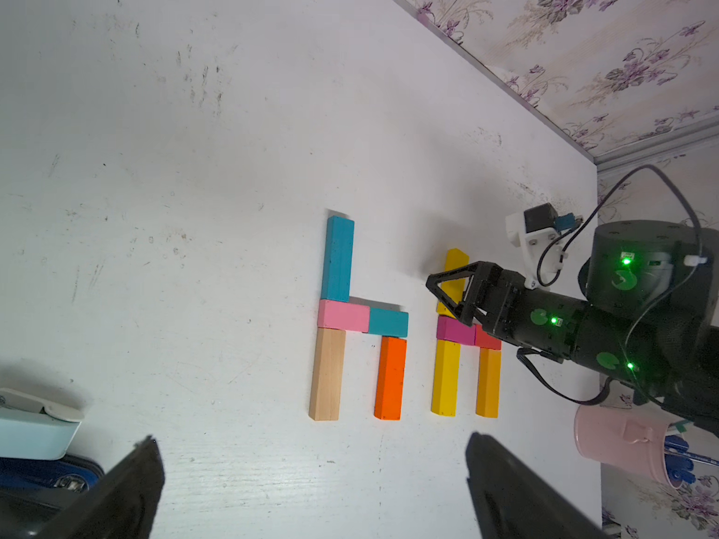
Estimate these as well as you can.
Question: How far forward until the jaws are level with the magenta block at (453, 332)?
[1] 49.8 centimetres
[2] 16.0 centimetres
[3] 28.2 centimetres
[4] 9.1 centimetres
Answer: 3

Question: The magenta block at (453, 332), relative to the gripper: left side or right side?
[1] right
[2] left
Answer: 1

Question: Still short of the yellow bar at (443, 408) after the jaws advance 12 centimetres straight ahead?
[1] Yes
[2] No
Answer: 1

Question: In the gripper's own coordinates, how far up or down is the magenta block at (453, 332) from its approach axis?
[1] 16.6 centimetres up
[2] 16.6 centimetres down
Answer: 2

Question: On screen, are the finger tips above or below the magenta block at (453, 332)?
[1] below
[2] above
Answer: 1

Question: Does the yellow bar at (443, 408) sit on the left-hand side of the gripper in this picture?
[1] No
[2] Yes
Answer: 1

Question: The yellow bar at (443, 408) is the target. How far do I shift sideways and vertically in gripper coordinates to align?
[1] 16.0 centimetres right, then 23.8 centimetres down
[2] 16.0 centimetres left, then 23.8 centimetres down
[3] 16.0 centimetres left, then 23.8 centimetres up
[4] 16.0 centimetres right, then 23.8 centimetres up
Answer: 1

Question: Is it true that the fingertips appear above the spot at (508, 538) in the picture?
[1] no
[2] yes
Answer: 2

